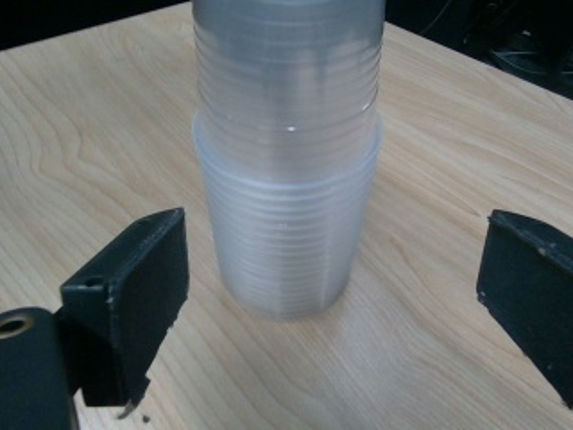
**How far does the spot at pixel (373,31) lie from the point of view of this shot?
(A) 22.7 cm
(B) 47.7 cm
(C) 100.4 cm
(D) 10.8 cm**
D

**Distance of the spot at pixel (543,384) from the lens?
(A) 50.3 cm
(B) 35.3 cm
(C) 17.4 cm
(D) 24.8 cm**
C

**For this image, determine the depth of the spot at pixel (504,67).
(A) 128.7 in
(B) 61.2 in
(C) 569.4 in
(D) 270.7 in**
B

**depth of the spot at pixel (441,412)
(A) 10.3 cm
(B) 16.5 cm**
B

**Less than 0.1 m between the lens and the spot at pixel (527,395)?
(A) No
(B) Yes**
A

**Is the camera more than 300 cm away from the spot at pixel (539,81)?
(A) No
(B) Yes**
A

